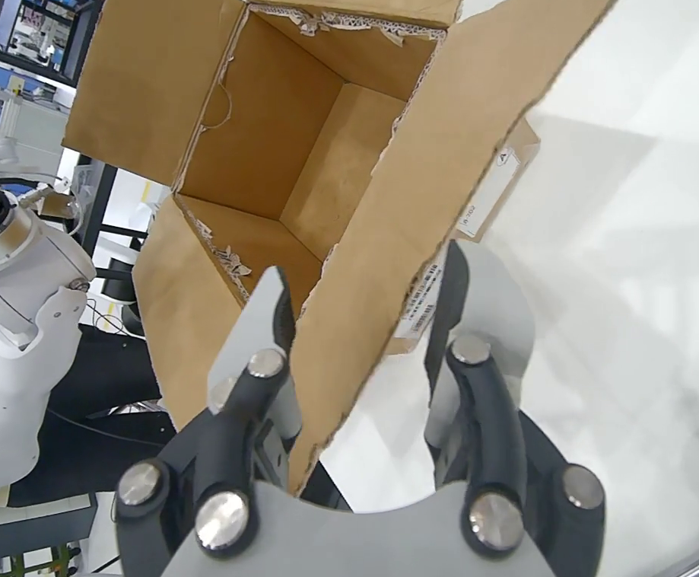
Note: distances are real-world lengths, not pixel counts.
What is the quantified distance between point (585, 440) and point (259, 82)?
486mm

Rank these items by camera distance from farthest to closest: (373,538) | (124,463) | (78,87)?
(124,463) → (78,87) → (373,538)

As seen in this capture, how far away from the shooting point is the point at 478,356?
81mm

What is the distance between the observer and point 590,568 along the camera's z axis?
6.4 centimetres

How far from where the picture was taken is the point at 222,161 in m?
0.463

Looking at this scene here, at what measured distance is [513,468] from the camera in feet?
0.220

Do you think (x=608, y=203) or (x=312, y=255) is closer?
(x=608, y=203)

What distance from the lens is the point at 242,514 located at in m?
0.066

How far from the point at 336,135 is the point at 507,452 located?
47.8cm

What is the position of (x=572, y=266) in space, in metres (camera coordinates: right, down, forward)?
(0.175, -0.013, 0.278)

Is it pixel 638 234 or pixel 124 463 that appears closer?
pixel 638 234

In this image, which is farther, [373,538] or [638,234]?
[638,234]

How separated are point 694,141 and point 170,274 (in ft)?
1.520

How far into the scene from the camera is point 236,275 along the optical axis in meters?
0.336

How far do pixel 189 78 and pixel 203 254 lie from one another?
0.701ft

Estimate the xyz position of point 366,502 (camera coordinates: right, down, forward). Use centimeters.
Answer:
(1.7, 22.7, 40.3)

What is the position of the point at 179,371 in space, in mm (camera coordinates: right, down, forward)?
(-143, 72, 327)

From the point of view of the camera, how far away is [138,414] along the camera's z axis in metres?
0.956

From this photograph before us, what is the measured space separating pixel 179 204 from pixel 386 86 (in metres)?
0.273

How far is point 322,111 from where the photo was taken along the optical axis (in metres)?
0.493

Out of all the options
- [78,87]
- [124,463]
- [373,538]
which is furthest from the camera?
[124,463]

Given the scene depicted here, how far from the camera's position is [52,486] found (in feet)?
2.612

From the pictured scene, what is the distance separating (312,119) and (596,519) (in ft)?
1.687
